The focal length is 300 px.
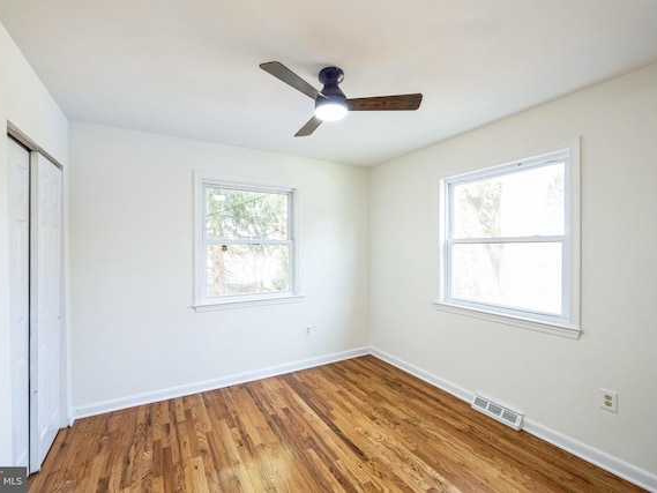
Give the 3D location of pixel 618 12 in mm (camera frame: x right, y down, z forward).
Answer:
(1302, -1056, 1416)

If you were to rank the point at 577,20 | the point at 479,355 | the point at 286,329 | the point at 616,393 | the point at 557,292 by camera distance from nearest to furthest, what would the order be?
the point at 577,20 → the point at 616,393 → the point at 557,292 → the point at 479,355 → the point at 286,329

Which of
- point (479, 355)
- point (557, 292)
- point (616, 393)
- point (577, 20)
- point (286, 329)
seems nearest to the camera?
point (577, 20)

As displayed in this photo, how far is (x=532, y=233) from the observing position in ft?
8.11

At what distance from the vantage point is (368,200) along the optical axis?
13.3 feet

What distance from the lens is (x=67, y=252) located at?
234 centimetres

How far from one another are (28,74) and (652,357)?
13.0ft

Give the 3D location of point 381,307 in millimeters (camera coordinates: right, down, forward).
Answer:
(666, 782, 3874)

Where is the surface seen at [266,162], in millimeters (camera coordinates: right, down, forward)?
(-695, -926, 3290)

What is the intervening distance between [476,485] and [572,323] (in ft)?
4.11

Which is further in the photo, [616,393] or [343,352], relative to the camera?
[343,352]

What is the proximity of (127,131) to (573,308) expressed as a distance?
12.5 feet

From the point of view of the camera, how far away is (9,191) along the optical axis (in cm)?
154

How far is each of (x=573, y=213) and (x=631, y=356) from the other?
95 cm

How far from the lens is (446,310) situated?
3.06 metres

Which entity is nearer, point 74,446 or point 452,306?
point 74,446

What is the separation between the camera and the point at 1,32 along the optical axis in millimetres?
1351

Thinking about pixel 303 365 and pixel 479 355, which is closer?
pixel 479 355

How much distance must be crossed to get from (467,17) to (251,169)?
2.32m

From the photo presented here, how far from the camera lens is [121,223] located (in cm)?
257

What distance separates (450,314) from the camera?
3.02 metres

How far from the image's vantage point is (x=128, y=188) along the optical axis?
260cm

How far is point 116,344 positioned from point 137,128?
1.90 metres
